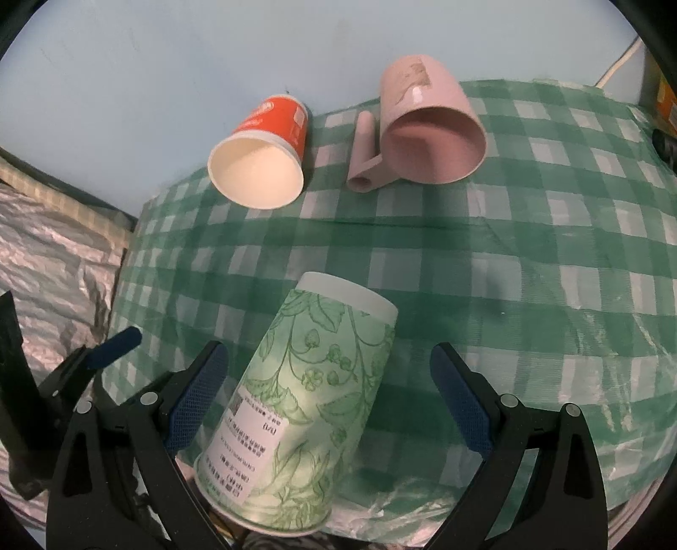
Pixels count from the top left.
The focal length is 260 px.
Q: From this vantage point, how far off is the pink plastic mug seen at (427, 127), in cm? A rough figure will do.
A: 19
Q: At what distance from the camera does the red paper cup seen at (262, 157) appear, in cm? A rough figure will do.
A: 26
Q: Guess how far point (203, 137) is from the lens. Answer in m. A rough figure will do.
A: 0.30
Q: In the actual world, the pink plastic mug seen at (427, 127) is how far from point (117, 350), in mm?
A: 326
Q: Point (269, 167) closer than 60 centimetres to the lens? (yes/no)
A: yes
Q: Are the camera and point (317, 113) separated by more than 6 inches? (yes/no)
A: yes
